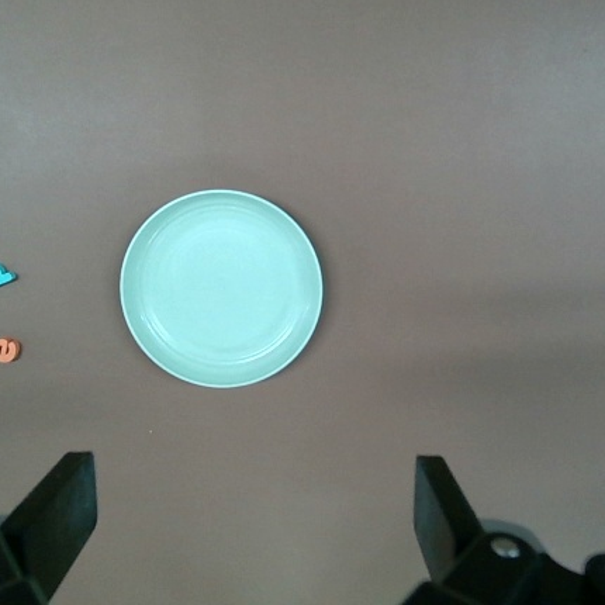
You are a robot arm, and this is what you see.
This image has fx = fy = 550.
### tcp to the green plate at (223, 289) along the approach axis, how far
about 396 mm

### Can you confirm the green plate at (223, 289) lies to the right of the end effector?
no

